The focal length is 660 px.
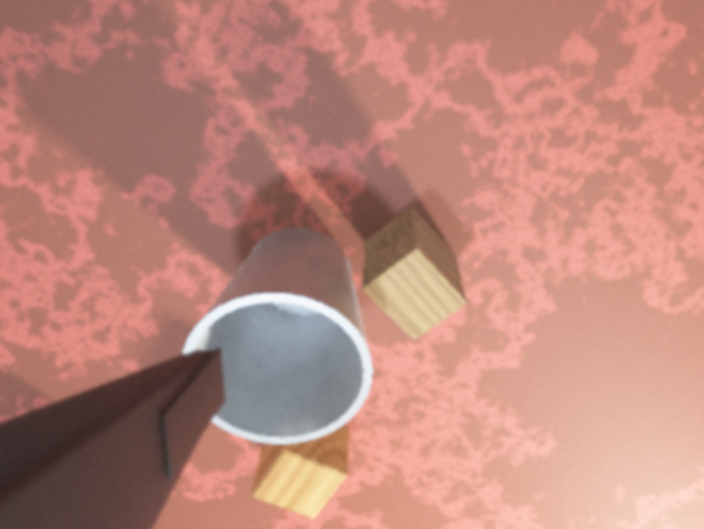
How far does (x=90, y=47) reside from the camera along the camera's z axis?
0.29 meters

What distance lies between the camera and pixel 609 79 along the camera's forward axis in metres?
0.28

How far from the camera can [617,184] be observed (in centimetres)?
30.9

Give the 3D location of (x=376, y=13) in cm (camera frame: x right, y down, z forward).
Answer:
(1.1, -10.5, 27.8)

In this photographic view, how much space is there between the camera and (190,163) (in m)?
0.31

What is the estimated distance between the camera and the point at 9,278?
34.5 centimetres

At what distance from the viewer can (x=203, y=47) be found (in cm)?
28.9

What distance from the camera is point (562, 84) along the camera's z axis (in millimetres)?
287

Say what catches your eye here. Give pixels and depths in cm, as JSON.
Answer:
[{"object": "cup", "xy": [289, 344], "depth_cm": 32.8}, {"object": "block", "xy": [412, 274], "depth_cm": 28.4}]

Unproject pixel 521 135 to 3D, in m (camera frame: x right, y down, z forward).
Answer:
(0.079, -0.060, 0.300)

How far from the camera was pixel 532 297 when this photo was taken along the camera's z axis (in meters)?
0.34
